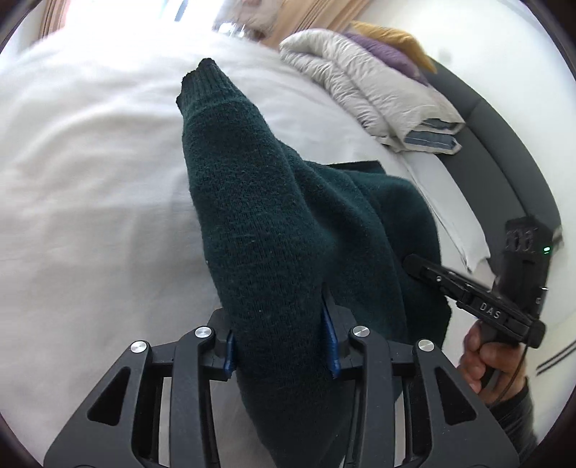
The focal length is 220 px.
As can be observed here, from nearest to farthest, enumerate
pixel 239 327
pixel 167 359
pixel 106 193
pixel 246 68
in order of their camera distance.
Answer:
pixel 167 359 < pixel 239 327 < pixel 106 193 < pixel 246 68

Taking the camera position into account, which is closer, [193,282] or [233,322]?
[233,322]

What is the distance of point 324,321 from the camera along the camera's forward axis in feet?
0.28

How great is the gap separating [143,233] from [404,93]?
0.90 meters

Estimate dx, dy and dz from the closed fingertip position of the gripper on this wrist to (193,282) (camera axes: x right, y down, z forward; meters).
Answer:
(-0.062, 0.001, 0.013)

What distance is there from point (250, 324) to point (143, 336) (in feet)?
0.27

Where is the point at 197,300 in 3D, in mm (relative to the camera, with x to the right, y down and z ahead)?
(-57, 47, 139)

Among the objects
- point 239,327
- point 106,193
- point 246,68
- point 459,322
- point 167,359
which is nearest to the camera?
point 167,359

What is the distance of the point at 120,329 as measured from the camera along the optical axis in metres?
0.10

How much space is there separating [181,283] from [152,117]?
0.20 metres

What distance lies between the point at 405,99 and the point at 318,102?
357 millimetres

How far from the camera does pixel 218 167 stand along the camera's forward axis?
88mm

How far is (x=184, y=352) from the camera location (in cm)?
6.1

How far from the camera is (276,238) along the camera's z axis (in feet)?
0.28

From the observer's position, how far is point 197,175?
89mm

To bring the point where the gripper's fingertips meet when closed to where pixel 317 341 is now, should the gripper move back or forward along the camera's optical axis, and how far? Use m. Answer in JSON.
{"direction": "back", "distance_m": 0.044}

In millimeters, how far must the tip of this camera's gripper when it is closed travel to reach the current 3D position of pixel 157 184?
136

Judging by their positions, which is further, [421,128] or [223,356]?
[421,128]

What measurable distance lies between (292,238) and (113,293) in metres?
0.12

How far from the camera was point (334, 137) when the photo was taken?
1.500 ft

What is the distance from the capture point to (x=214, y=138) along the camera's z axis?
0.09 meters

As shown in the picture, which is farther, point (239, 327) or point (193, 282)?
point (193, 282)

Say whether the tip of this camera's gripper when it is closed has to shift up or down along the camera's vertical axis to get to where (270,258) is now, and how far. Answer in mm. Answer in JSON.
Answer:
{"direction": "up", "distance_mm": 25}

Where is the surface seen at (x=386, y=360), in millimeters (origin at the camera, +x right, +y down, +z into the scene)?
(34, 42, 56)

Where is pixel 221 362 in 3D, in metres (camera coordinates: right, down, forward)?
(-0.021, 0.046, 0.065)

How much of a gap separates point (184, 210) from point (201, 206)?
93 mm

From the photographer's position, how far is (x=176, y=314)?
0.12 m
